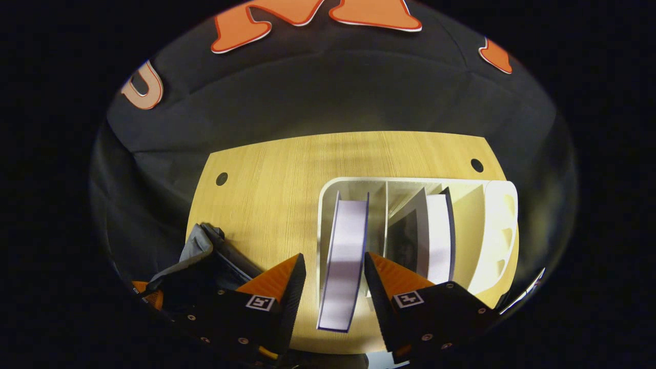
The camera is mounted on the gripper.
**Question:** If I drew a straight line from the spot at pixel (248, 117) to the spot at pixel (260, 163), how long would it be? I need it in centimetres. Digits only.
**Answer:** 17.6

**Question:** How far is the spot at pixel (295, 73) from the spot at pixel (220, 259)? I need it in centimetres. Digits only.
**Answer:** 54.5

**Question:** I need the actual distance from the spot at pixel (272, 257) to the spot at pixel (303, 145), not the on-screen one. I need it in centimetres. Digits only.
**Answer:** 37.7

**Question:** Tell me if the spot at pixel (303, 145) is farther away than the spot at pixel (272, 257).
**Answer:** Yes

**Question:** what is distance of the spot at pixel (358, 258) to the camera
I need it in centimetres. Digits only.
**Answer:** 13.6

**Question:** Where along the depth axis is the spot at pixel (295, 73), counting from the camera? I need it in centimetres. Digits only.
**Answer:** 25.5

